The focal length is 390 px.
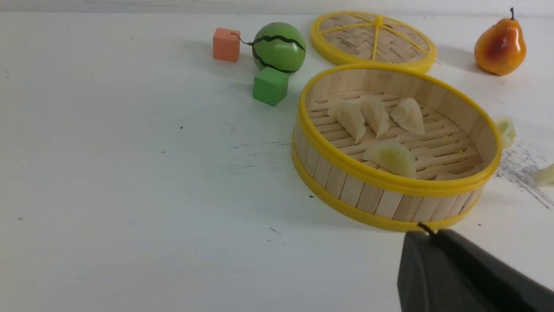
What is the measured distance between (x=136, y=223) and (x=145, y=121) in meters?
0.155

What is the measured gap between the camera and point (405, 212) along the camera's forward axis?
367 mm

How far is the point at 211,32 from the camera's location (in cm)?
66.3

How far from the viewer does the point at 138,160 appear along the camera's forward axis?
1.357ft

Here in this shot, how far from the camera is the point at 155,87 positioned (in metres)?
0.519

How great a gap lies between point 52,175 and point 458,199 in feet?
1.284

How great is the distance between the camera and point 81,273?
0.312 metres

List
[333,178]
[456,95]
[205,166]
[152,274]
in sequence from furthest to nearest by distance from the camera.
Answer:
[456,95]
[205,166]
[333,178]
[152,274]

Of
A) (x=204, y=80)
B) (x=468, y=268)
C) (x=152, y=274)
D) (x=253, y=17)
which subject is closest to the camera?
(x=468, y=268)

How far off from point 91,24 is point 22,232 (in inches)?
16.37

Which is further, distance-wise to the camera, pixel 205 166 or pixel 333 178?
pixel 205 166

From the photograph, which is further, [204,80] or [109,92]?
[204,80]

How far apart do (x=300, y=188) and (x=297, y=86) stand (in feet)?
0.667

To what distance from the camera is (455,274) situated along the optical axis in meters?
0.092

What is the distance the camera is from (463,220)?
1.327 ft

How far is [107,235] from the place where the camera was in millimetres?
341

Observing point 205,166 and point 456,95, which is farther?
point 456,95

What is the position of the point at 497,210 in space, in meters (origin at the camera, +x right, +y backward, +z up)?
(0.234, -0.421, -0.053)

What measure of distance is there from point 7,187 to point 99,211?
93mm

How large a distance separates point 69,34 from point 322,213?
486 millimetres

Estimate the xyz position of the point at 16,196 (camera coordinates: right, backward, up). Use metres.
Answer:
(-0.241, -0.360, -0.033)

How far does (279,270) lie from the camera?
13.16 inches

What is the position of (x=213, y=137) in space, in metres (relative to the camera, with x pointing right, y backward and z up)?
(-0.077, -0.456, 0.027)
